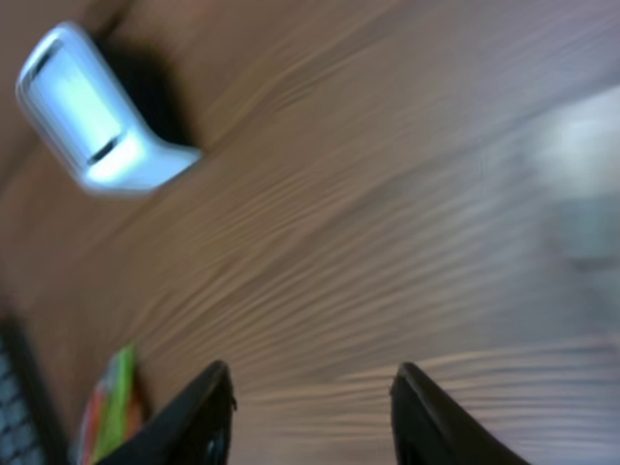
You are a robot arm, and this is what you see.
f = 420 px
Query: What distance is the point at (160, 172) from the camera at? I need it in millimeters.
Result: 365
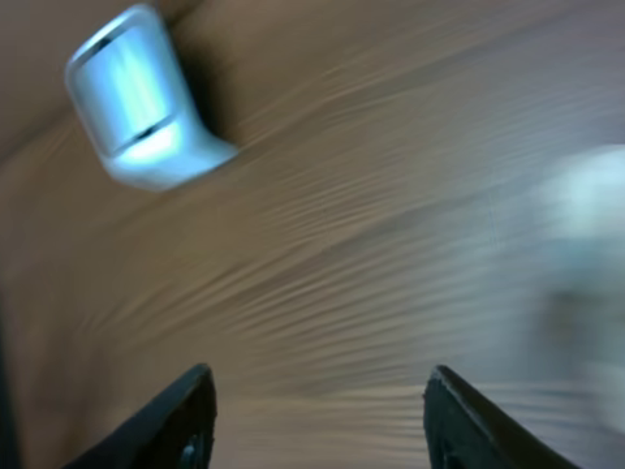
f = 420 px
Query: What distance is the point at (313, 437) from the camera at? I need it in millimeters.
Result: 341
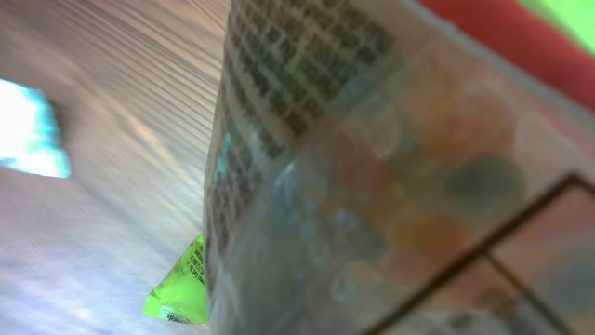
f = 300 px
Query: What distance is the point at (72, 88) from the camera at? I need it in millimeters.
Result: 274
